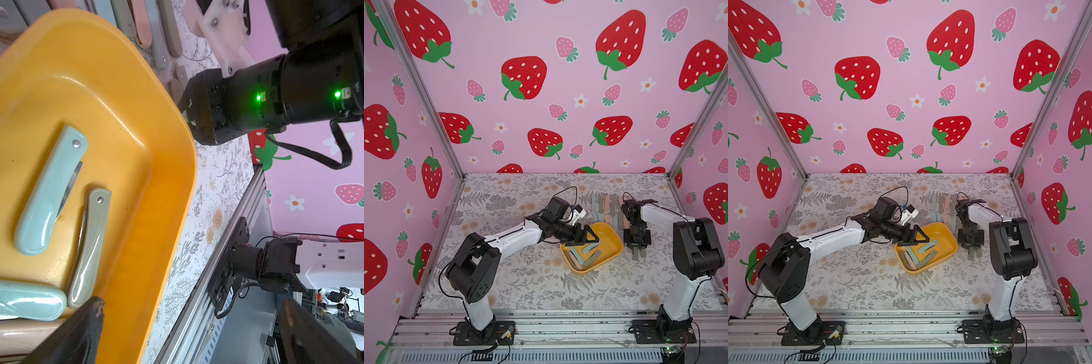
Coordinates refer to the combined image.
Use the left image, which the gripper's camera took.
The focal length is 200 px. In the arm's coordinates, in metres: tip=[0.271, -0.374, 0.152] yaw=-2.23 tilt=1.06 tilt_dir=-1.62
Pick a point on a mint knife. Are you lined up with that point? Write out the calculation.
Mint knife: at (51, 189)
Spot straight below the gripper: (62, 258)
Gap right in the picture ≈ -0.014 m
Gap up in the picture ≈ 0.055 m
Picture right, in the arm's axes = (cos(yaw), sin(yaw)) = (cos(-2.23), sin(-2.23)) = (-0.612, -0.790)
Picture up, in the arm's axes = (-sin(yaw), cos(yaw)) = (0.790, -0.612)
Move = gap right · picture right + gap up · picture up = -0.014 · (-0.612, -0.790) + 0.055 · (0.790, -0.612) = (0.052, -0.023) m
Goal = tip + move = (0.271, -0.374) + (0.052, -0.023) = (0.323, -0.397) m
Length of the move = √(0.052² + (-0.023)²) = 0.057 m
Lined up (within 0.02 m)? 0.057 ≥ 0.02, so no
